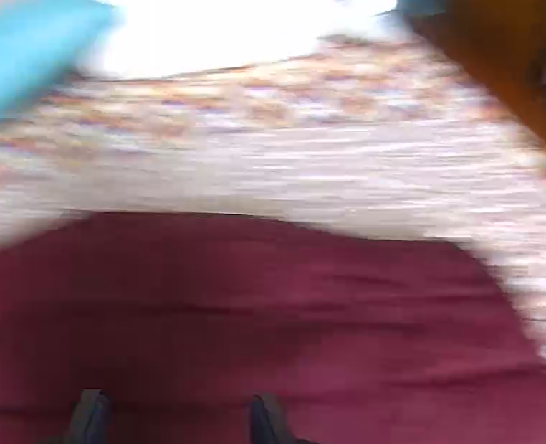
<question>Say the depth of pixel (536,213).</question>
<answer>It's about 399 millimeters away.</answer>
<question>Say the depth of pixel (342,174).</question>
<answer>It's about 435 millimeters away.</answer>
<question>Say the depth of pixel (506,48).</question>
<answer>It's about 2166 millimeters away.</answer>
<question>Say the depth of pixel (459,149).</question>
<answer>It's about 480 millimeters away.</answer>
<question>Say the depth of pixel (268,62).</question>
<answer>It's about 679 millimeters away.</answer>
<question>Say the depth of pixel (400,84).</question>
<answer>It's about 620 millimeters away.</answer>
